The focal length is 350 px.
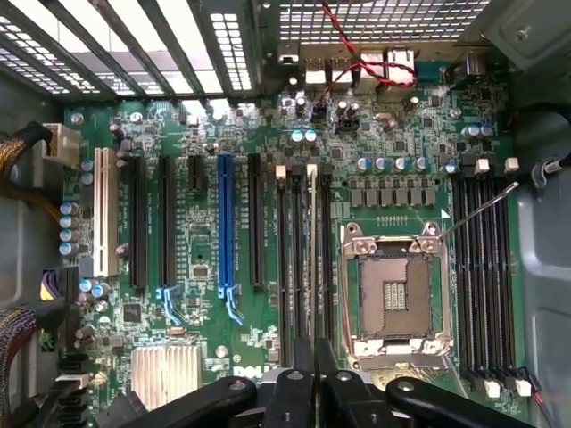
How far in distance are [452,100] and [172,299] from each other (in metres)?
0.245

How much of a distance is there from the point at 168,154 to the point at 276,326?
0.471 ft

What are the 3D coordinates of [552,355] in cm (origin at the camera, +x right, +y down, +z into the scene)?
(17.2, 8.8, 22.3)

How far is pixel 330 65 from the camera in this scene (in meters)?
0.242

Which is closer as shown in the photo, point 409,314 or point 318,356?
point 318,356

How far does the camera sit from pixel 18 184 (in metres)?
0.208

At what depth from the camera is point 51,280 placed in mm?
215

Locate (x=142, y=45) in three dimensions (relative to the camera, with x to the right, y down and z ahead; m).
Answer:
(-0.076, -0.091, 0.184)

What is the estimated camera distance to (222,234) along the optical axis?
9.35 inches

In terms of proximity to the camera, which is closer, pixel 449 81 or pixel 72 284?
pixel 72 284

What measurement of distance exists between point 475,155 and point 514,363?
14.8cm

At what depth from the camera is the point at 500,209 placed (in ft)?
0.804

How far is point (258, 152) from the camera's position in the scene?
25.1 cm

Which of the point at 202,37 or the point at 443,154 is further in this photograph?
the point at 443,154

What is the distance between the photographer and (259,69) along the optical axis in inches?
8.55

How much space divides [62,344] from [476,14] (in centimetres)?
32.0

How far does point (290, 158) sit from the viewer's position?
0.251 metres
